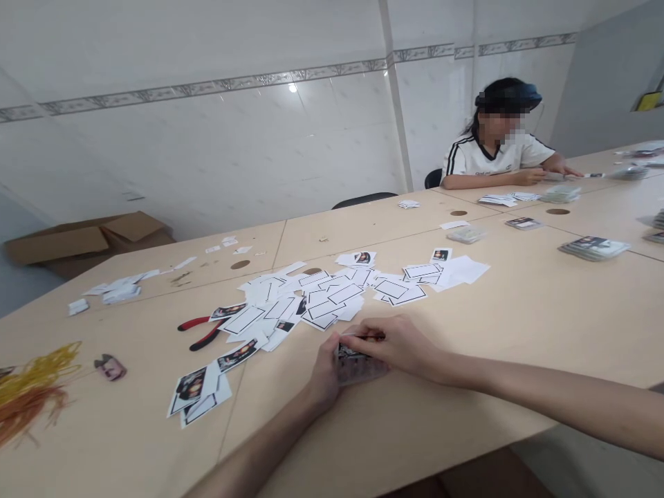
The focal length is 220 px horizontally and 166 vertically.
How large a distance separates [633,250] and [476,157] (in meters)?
0.852

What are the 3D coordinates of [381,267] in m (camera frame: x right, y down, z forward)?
(0.112, 0.057, 0.479)

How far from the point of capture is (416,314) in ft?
1.092

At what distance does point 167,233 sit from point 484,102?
2.473 m

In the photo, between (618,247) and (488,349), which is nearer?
(488,349)

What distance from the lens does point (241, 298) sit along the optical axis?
525mm

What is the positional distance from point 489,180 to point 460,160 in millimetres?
211

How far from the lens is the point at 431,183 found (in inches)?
51.44

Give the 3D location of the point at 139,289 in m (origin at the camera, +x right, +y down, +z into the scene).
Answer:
(-0.520, 0.150, 0.745)

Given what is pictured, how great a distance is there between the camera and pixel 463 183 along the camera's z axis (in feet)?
2.782

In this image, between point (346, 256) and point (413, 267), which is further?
point (346, 256)

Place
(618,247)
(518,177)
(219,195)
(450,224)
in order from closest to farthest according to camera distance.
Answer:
(618,247) < (450,224) < (518,177) < (219,195)

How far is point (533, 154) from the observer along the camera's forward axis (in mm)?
866

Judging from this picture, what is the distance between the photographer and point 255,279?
1.976 ft

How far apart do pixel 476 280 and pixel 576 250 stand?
0.712 feet

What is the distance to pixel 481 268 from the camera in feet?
1.250

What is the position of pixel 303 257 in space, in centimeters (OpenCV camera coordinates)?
(-7.4, 3.1, 65.1)

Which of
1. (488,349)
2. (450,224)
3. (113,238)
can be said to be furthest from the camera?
(113,238)

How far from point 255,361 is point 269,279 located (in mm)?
250

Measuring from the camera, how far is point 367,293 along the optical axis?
1.365ft

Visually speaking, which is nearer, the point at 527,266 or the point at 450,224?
the point at 527,266

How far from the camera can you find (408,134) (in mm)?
1666

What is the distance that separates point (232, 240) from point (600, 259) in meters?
1.084
